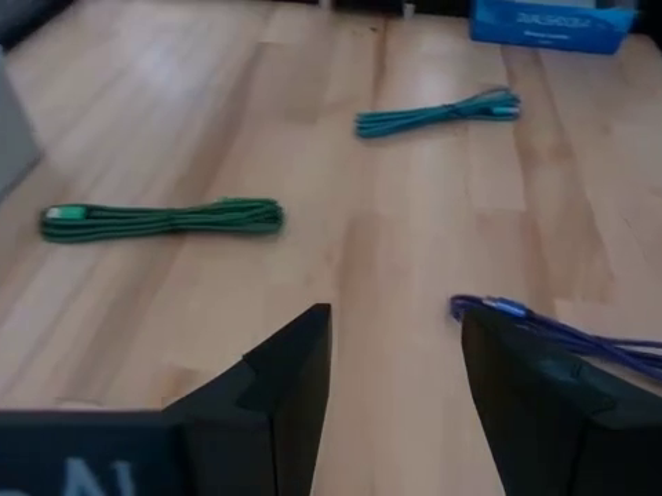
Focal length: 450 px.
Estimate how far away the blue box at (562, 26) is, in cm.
52.1
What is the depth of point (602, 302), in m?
0.296
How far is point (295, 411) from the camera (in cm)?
7.0
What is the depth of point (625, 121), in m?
0.441
